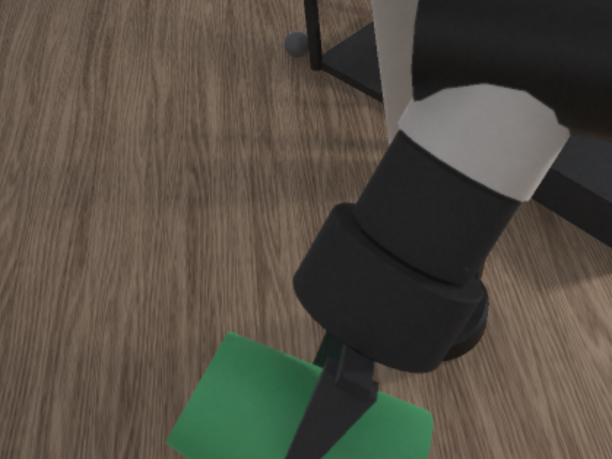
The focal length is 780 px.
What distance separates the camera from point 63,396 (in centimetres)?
83.1

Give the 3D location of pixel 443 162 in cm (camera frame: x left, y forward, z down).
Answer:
(-5.8, 32.4, -2.8)

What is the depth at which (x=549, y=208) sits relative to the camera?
3.060ft

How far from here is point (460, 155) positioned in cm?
31.7

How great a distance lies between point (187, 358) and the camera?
847mm

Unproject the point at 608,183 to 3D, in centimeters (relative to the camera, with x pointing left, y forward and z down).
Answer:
(-34.7, 86.5, -5.2)

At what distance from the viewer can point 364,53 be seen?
114.9cm

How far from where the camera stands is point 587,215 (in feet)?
2.910

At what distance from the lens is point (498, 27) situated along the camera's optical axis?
29.4 cm

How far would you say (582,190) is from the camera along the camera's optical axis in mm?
871

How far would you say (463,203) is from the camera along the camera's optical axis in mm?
324
